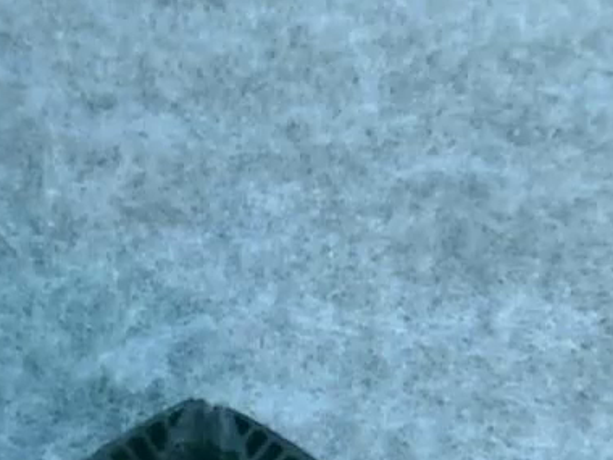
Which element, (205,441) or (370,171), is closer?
(205,441)

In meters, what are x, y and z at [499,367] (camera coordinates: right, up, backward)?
(0.037, -0.026, -0.140)

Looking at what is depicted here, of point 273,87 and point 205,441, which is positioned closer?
point 205,441

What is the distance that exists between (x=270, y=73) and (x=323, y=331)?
0.173 feet

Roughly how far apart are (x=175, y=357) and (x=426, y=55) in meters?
0.079

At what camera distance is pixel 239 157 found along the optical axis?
0.473ft

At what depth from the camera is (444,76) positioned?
15.2cm

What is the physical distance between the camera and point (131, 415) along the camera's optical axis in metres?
0.131

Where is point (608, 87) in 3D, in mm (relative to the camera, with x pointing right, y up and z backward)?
(61, 28, -155)

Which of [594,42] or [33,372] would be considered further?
[594,42]

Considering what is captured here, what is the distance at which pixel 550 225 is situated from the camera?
147mm

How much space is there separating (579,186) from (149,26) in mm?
91

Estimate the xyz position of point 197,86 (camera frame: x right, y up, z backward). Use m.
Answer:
(-0.022, 0.029, -0.147)

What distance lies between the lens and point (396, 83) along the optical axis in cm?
15.1

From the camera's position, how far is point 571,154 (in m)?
0.151

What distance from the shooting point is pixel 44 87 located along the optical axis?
0.471 ft

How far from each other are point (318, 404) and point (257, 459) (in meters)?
0.030

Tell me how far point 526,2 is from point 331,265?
2.71 inches

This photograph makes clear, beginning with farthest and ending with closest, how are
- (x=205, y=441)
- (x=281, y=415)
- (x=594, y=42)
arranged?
(x=594, y=42)
(x=281, y=415)
(x=205, y=441)

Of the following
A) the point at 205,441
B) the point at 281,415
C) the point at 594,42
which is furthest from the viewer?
the point at 594,42

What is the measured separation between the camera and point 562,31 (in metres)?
0.157

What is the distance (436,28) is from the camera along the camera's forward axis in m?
0.154
